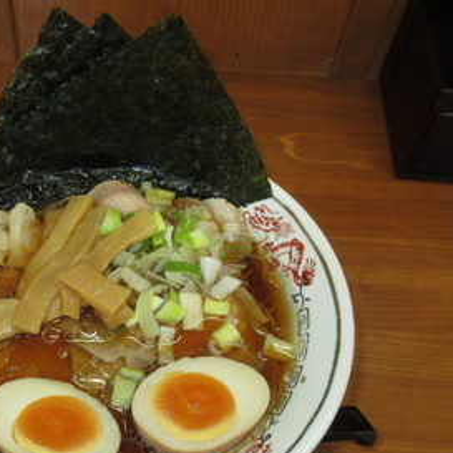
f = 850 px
What's the camera depth reading for the soft-boiled egg half at (199,405) in millimeters? Return JSON.
=> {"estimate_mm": 341}
